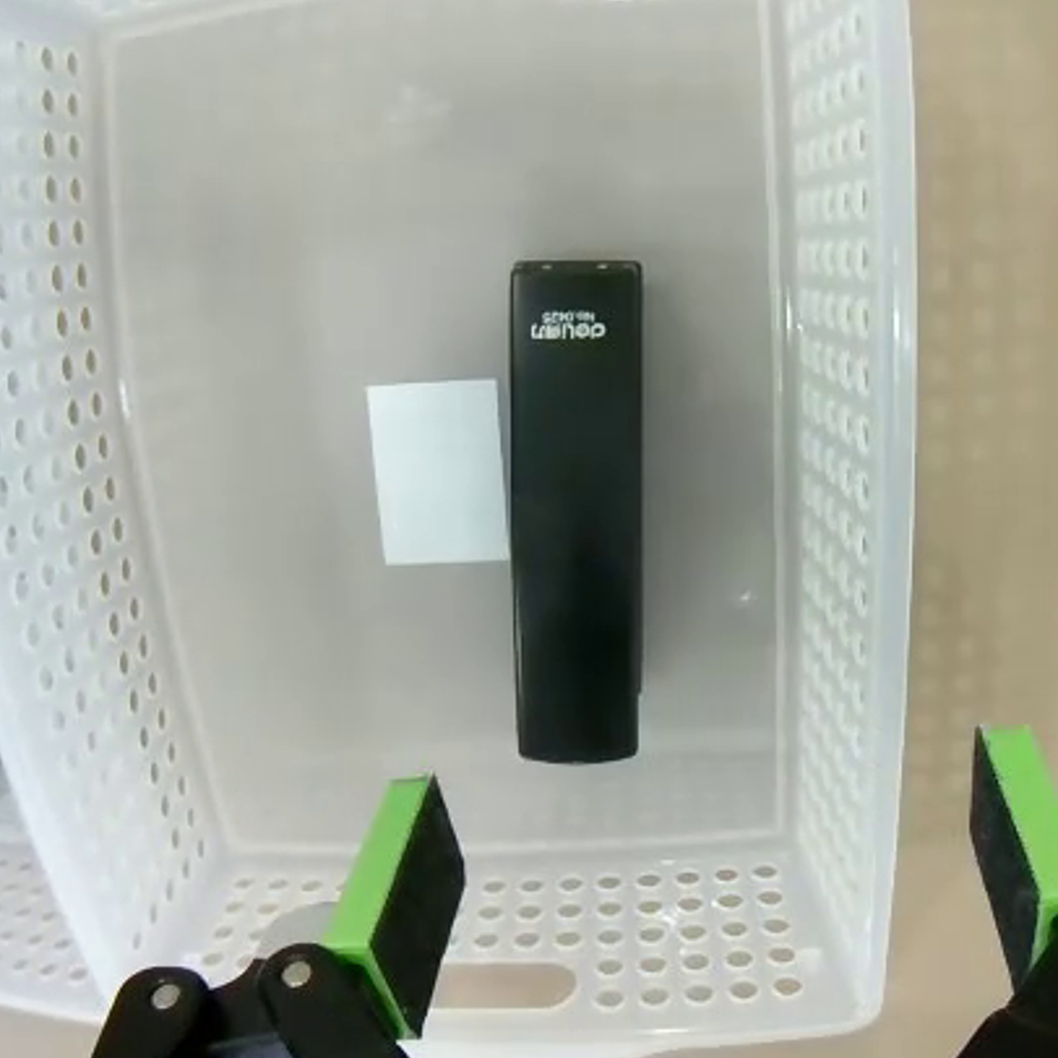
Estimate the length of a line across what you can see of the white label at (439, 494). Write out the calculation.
Physical size ≈ 4.9 cm
Edges: (431, 384), (445, 561)
Apparent size = √((445 - 431)² + (561 - 384)²) = 178 px
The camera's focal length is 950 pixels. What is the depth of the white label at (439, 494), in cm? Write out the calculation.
Distance = focal length · physical size / apparent size = 950 · 4.9 / 178 = 26.2 cm
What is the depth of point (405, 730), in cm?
27.1
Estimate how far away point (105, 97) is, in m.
0.216
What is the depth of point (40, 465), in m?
0.205
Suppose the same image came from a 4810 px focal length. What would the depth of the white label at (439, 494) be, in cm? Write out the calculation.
Distance = focal length · physical size / apparent size = 4810 · 4.9 / 178 = 132.4 cm
